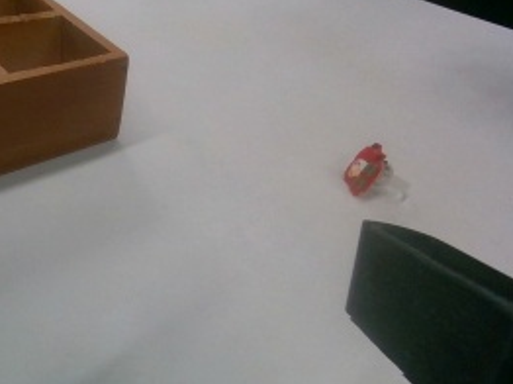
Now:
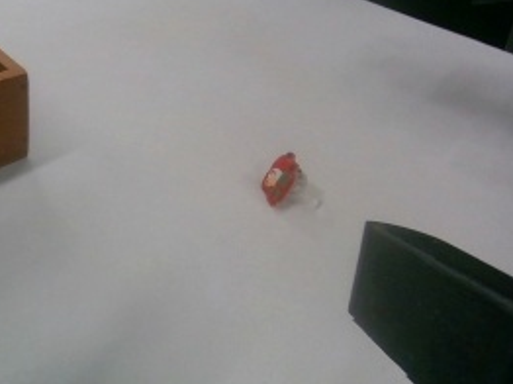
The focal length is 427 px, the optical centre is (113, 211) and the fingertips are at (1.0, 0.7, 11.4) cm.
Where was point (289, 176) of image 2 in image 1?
[375, 166]
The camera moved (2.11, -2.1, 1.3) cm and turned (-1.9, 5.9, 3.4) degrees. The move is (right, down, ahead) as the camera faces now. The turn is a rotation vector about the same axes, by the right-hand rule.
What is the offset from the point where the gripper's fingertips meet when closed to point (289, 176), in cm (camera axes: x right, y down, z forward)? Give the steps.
Same point in image 1: (375, 166)
Lens distortion: small
Without the rotation = (375, 166) rotated by (1.9, -5.9, -3.4) degrees = (316, 141)
Disparity in y = 141 - 176 = -35 px
Pixels from centre = 141 - 211 = -70 px
Depth = (focal length * move down - pixels from centre * move ahead) / disparity = (427 * (-2.1) - (-70) * 1.3) / (-35) = (-896.7 - (-91)) / (-35) = -805.7 / (-35) = 23.0 cm
Right of the camera = (x - centre x) * depth / focal length = (289 - 113) * 23.0 / 427 = 9.5 cm
Down from the camera = (y - centre y) * depth / focal length = (176 - 211) * 23.0 / 427 = -1.9 cm
From the fingertips = (right, down, depth) - fingertips = (9.5, -1.9, 23.0) - (1.0, 0.7, 11.4) = (8.5, -2.6, 11.6) cm
Between the fingers? no
